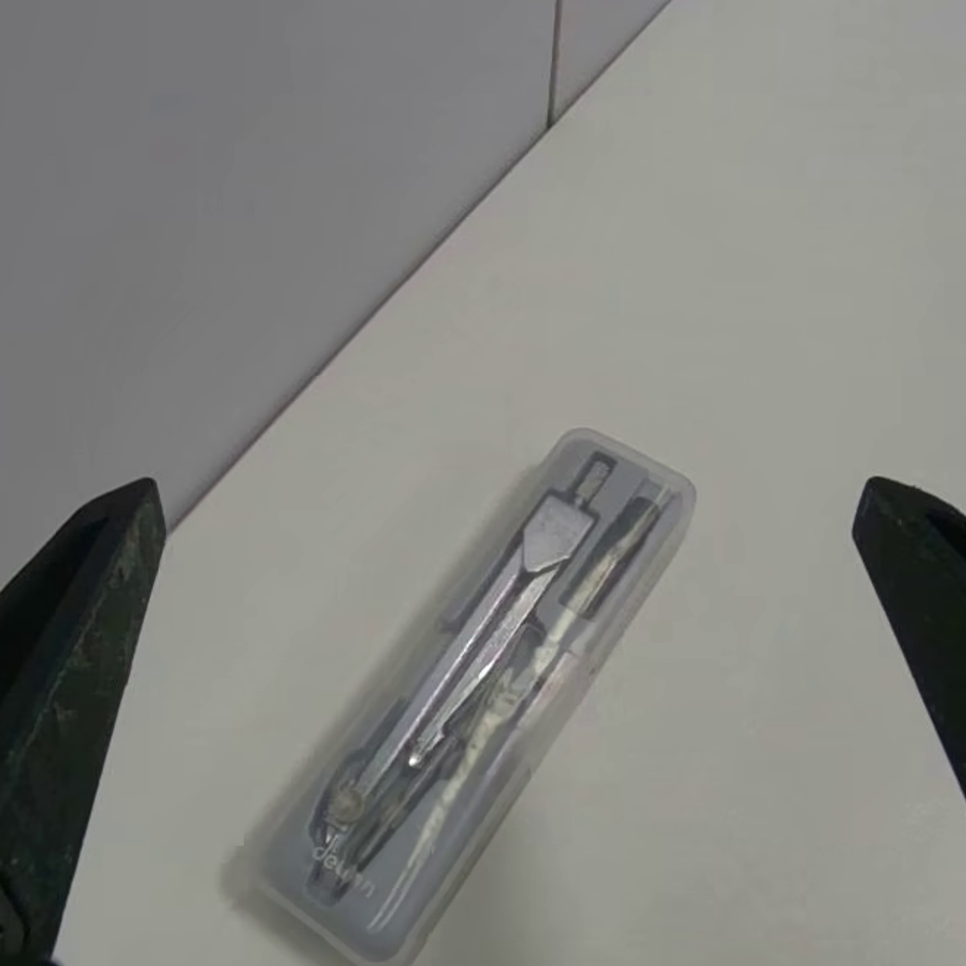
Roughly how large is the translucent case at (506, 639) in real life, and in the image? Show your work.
Physical size ≈ 13.4 cm
Endpoints: (314, 929), (633, 450)
Size in the image = √((633 − 314)² + (929 − 450)²) = 576 px
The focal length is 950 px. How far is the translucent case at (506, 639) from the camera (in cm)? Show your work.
Distance from the camera = focal length × physical size ÷ size in the image = 950 × 13.4 ÷ 576 = 22.1 cm
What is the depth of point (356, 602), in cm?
24.2
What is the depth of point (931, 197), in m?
0.306
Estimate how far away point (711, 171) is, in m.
0.318
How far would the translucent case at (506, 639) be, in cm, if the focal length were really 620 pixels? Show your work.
Distance from the camera = focal length × physical size ÷ size in the image = 620 × 13.4 ÷ 576 = 14.4 cm
